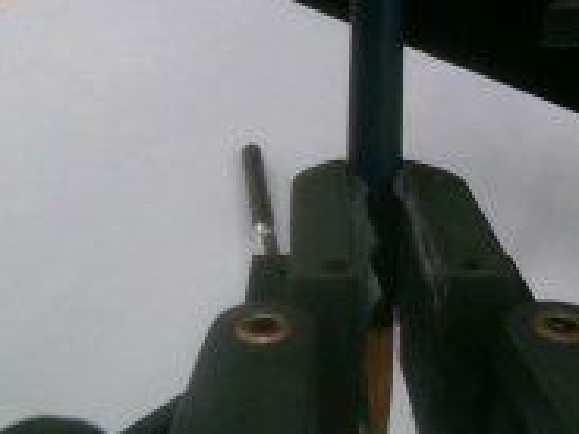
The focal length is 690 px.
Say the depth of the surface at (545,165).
Close to 46.1 centimeters.
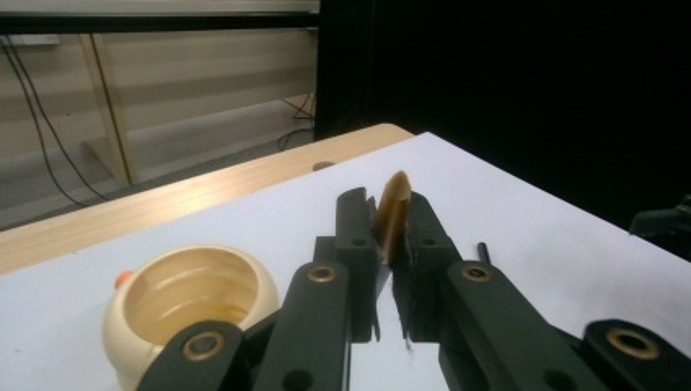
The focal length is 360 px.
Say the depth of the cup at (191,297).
Close to 26.2 centimeters.
